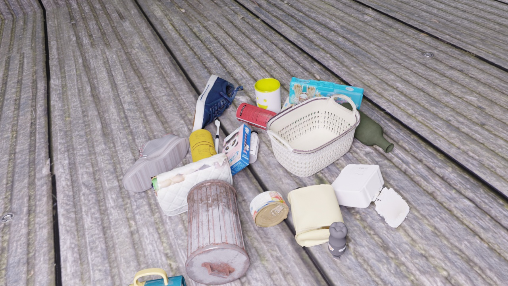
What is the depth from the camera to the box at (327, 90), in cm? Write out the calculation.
Edge pixels: (289, 90), (362, 99)
Actual size across the line of sight ≈ 23.3 cm
Size in the image = √((362 − 289)² + (99 − 90)²) = 74 px
Focal length ≈ 360 px
Distance = focal length × actual size ÷ size in the image = 360 × 23.3 ÷ 74 = 113.4 cm
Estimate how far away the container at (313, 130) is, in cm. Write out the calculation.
Edge pixels: (274, 155), (359, 112)
Actual size across the line of sight ≈ 26.0 cm
Size in the image = √((359 − 274)² + (155 − 112)²) = 95 px
Distance = focal length × actual size ÷ size in the image = 360 × 26.0 ÷ 95 = 98.5 cm
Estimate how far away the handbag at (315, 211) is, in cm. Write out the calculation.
Edge pixels: (309, 185), (321, 244)
Actual size across the line of sight ≈ 13.5 cm
Size in the image = √((321 − 309)² + (244 − 185)²) = 60 px
Distance = focal length × actual size ÷ size in the image = 360 × 13.5 ÷ 60 = 81.0 cm
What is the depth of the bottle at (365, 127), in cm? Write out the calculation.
Edge pixels: (340, 104), (392, 150)
Actual size across the line of sight ≈ 19.9 cm
Size in the image = √((392 − 340)² + (150 − 104)²) = 69 px
Distance = focal length × actual size ÷ size in the image = 360 × 19.9 ÷ 69 = 103.8 cm
